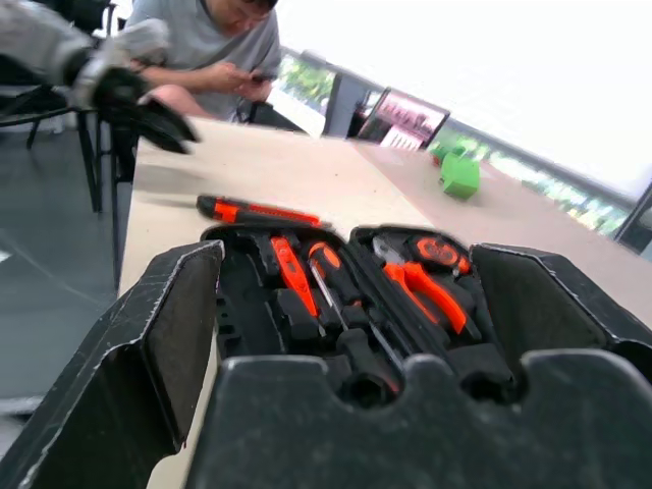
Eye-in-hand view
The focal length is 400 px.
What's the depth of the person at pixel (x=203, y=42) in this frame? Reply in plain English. Measured from the camera, the person at pixel (x=203, y=42) is 97.4 centimetres away.
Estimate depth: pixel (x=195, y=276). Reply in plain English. Pixel (x=195, y=276) is at a depth of 8.1 centimetres.
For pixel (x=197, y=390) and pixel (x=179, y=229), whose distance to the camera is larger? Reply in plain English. Of pixel (x=197, y=390) and pixel (x=179, y=229), the camera is farther from pixel (x=179, y=229).
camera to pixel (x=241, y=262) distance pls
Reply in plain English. The photo places pixel (x=241, y=262) at a depth of 35.8 centimetres.
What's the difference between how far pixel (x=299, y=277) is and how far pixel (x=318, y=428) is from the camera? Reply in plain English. Taking pixel (x=318, y=428) as the reference, pixel (x=299, y=277) is farther away by 29.9 centimetres.
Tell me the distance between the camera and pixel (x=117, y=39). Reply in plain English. Measured from the camera, pixel (x=117, y=39) is 45.4 centimetres away.
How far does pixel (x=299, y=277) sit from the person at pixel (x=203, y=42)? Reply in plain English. The Euclidean distance from the person at pixel (x=203, y=42) to pixel (x=299, y=277) measures 86.2 centimetres.
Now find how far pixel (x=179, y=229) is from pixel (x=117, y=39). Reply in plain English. A string stretched from pixel (x=117, y=39) to pixel (x=179, y=229) would measure 24.5 centimetres.
